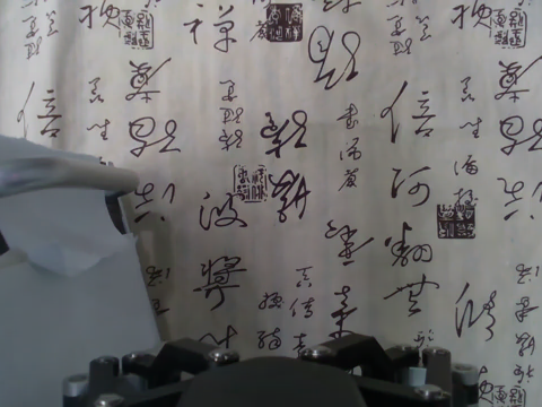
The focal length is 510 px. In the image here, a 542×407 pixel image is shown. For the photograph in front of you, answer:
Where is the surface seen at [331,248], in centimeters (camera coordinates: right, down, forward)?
(5.1, 3.7, 42.5)

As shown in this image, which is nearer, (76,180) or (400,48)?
(76,180)

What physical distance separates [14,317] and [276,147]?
0.265 meters

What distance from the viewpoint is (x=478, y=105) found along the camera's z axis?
42.4cm

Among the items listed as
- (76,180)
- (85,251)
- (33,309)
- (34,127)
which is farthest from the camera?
(34,127)

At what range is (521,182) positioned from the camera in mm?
426

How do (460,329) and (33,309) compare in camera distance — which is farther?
(460,329)

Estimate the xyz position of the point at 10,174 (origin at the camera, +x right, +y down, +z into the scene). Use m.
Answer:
(-0.102, -0.011, 0.202)

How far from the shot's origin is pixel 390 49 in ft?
1.387

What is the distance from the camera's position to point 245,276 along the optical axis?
1.398 feet

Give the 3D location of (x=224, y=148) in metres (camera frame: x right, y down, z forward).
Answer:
(-0.039, -0.046, 0.425)

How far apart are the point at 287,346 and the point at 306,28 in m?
0.265

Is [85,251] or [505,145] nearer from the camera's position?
[85,251]

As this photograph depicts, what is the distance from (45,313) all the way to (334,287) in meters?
0.254

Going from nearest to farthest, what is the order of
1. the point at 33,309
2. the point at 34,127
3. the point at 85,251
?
the point at 33,309 < the point at 85,251 < the point at 34,127

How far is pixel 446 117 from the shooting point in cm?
42.3

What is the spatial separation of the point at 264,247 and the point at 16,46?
260 mm

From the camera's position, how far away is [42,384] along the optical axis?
0.676 ft

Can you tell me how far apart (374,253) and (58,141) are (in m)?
0.276

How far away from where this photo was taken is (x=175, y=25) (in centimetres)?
42.4

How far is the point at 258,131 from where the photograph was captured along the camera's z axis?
1.394 ft

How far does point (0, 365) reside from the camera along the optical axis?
7.22 inches

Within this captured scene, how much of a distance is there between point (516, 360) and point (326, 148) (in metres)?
0.237
